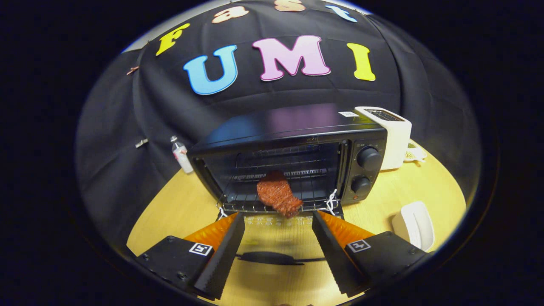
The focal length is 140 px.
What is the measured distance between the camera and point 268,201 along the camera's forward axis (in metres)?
0.208

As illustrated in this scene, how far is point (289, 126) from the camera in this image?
0.675ft

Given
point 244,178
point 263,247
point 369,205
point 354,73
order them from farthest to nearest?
1. point 354,73
2. point 244,178
3. point 369,205
4. point 263,247

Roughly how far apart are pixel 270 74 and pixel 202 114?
1.433 ft

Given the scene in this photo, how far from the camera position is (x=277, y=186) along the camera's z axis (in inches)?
9.19

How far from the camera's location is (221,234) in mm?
93

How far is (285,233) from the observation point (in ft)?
0.759

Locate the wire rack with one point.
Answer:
(246,199)

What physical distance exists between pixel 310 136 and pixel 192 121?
74.5cm

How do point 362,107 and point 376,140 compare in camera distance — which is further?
point 362,107

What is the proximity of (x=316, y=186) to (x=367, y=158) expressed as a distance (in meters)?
0.144

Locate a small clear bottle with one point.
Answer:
(182, 155)

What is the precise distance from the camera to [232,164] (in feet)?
1.118

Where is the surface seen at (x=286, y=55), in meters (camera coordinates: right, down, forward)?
(0.050, -0.591, 0.502)

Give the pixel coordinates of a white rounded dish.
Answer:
(418, 223)

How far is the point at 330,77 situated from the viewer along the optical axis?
0.558 metres

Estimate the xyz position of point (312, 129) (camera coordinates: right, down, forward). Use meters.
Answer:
(0.050, -0.046, 0.181)

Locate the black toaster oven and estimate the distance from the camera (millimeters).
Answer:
(293, 127), 198 millimeters

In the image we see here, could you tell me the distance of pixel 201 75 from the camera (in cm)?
53.6

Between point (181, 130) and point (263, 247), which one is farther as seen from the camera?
point (181, 130)

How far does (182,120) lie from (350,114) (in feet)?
2.663

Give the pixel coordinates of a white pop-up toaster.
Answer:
(395, 136)
